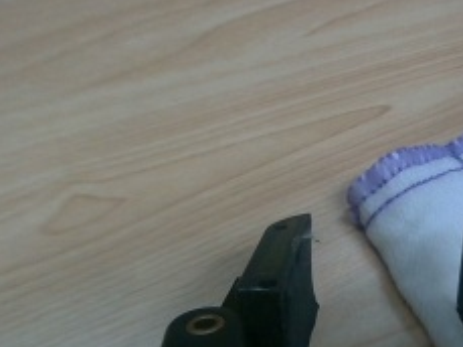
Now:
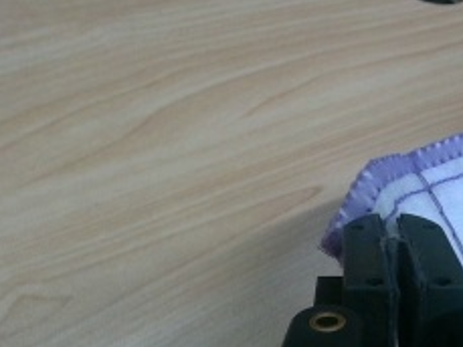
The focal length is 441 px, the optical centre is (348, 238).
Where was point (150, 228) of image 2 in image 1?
[208, 137]
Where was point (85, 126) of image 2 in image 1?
[142, 37]
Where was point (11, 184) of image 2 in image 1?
[66, 88]
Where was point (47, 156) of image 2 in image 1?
[103, 64]
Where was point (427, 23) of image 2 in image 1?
out of view
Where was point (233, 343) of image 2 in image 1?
hidden
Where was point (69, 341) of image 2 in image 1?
[124, 241]
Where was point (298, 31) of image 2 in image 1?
out of view
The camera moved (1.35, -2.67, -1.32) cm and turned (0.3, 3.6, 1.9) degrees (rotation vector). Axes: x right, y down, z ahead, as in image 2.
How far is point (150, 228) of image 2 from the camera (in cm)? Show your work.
In image 1: (208, 137)
Lens distortion: small
Corrected for the turn = (208, 137) rotated by (-0.3, -3.6, -1.9) degrees = (174, 142)
Shift in y = 142 - 228 = -86 px
Pixels from centre = 142 - 238 = -96 px
Depth = (focal length * move down - pixels from centre * move ahead) / shift = (441 * (-2.67) - (-96) * (-1.32)) / (-86) = (-1177.47 - 126.72) / (-86) = -1304.19 / (-86) = 15.2 cm
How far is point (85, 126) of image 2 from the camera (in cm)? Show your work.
In image 1: (142, 37)
Lens distortion: small
Corrected for the turn = (142, 37) rotated by (-0.3, -3.6, -1.9) degrees = (101, 41)
Shift in y = 41 - 126 = -85 px
Pixels from centre = 41 - 238 = -197 px
Depth = (focal length * move down - pixels from centre * move ahead) / shift = (441 * (-2.67) - (-197) * (-1.32)) / (-85) = (-1177.47 - 260.04) / (-85) = -1437.51 / (-85) = 16.9 cm
